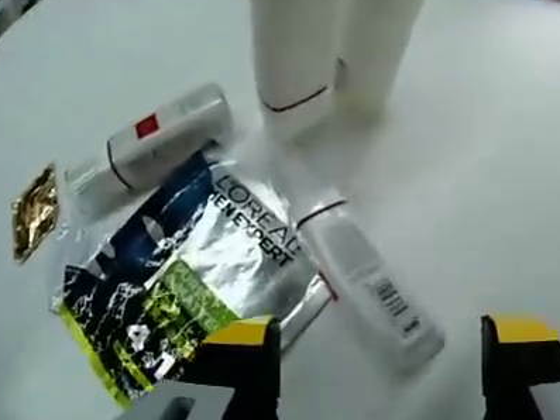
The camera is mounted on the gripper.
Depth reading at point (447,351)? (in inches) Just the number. 5
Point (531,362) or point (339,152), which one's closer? point (531,362)
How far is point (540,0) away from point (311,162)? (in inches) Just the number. 29
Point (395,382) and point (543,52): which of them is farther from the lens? point (543,52)
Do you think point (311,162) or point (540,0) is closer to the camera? point (311,162)
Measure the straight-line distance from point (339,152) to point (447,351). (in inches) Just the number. 5
